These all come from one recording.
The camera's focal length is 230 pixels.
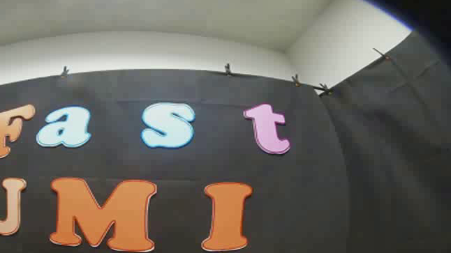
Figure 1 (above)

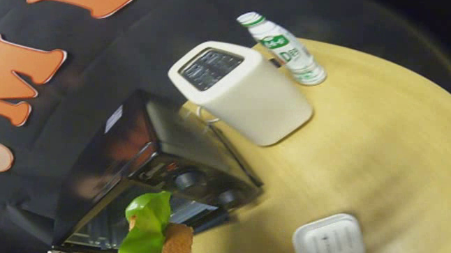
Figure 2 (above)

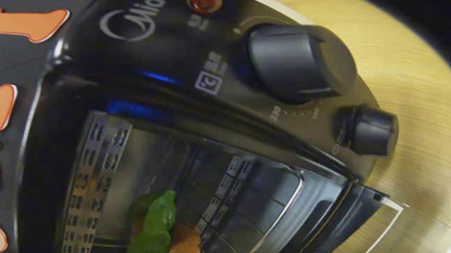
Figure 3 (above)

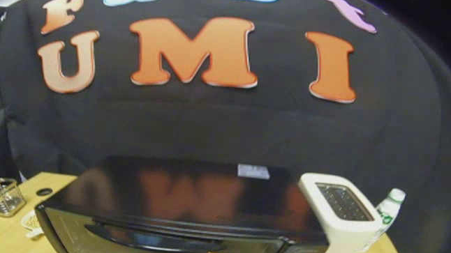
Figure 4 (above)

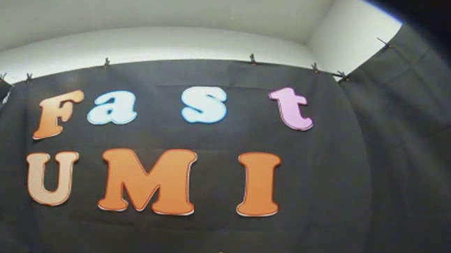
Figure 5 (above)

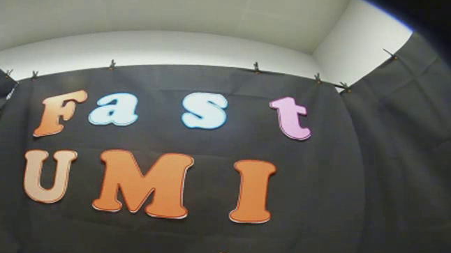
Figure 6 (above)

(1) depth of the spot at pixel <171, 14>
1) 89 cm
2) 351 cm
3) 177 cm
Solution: 3
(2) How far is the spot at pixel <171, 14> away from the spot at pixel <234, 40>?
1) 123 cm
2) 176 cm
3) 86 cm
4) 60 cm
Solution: 4
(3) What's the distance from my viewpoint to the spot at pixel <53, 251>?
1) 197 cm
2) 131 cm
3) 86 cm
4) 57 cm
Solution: 4
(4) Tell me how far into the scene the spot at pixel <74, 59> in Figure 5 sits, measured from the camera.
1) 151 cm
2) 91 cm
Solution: 1
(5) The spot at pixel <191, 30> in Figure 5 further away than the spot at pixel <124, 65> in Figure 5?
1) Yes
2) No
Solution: 1
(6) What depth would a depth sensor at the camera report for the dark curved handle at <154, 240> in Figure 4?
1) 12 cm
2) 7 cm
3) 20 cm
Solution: 3
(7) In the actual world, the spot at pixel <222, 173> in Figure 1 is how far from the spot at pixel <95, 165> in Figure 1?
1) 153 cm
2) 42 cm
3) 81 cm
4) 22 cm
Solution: 2
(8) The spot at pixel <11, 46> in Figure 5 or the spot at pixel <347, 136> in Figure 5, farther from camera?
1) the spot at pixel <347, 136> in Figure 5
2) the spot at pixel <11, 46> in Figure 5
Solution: 2
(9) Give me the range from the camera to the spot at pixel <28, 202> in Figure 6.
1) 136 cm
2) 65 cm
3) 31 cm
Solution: 2
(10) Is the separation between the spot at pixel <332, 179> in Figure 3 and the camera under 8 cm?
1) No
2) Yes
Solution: 1
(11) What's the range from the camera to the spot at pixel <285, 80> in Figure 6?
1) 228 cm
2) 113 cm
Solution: 2
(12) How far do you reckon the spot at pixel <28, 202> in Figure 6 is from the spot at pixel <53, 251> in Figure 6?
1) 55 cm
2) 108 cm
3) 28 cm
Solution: 3
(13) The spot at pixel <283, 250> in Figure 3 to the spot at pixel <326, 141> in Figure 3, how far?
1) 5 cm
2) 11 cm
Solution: 2
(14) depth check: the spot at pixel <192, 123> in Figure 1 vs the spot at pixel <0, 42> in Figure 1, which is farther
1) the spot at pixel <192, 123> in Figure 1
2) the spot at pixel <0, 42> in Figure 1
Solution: 2
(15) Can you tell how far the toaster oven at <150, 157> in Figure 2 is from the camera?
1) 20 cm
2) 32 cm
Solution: 1
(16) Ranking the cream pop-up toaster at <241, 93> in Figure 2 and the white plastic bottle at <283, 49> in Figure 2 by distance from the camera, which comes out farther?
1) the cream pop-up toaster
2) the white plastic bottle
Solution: 2
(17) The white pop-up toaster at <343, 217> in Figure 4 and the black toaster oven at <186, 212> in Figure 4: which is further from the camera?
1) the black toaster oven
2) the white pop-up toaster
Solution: 2
